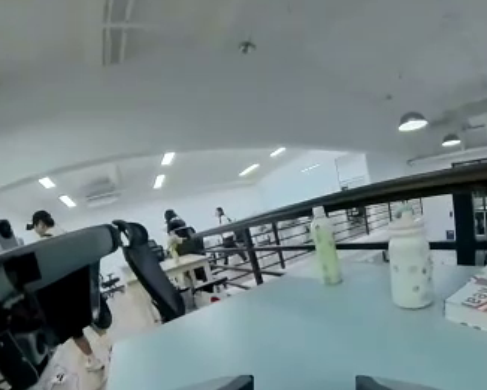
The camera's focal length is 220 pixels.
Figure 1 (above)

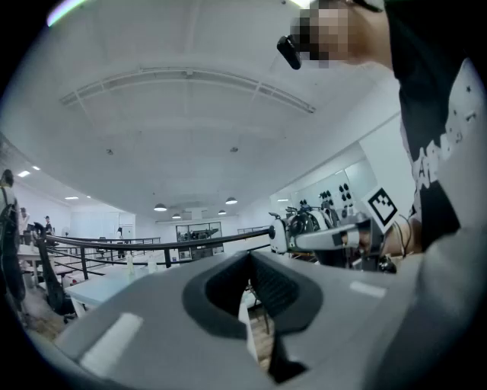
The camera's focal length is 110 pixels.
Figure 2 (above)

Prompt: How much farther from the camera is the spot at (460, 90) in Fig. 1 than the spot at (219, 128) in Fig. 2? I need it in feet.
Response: 3.0 ft.

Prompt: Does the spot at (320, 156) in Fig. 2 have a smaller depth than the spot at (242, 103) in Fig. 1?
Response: Yes.

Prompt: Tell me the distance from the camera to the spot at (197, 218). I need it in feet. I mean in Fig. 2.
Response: Around 21.0 ft.

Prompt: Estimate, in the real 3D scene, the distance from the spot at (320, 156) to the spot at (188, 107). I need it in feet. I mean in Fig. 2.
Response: Around 10.7 ft.

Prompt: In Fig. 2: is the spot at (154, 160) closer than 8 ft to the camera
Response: No.

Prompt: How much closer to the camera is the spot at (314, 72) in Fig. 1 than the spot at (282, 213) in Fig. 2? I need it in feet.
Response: 3.7 ft.

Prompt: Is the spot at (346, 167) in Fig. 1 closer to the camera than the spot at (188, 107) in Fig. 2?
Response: No.

